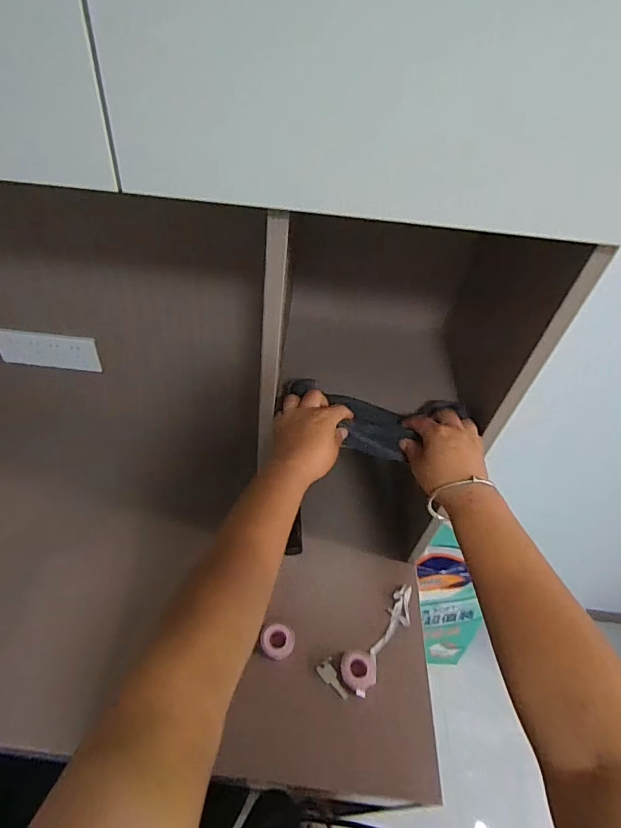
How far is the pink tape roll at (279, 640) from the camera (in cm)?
66.5
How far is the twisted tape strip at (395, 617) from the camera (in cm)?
70.7
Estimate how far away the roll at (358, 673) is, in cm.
65.3
